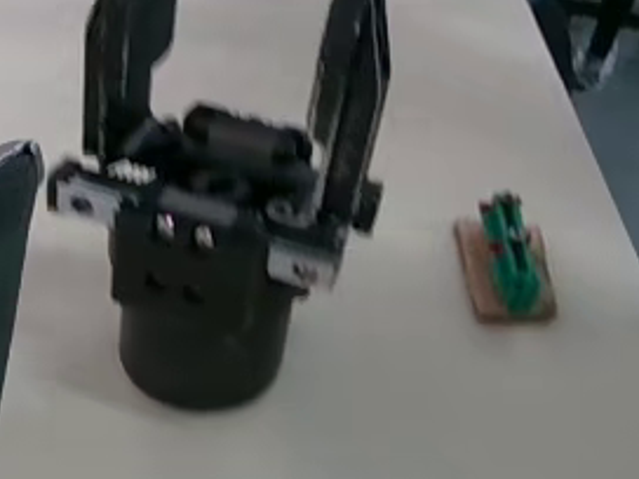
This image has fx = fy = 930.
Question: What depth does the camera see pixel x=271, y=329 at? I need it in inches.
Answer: It's roughly 9.9 in from the lens.

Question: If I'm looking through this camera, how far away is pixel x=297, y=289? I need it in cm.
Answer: That's 24.6 cm.

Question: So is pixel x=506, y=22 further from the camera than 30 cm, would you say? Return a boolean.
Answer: True

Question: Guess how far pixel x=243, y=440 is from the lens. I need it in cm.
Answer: Roughly 25.7 cm from the viewpoint.

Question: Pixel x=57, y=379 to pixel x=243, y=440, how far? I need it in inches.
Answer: I get 2.1 in.

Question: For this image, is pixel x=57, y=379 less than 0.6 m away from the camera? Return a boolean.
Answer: True

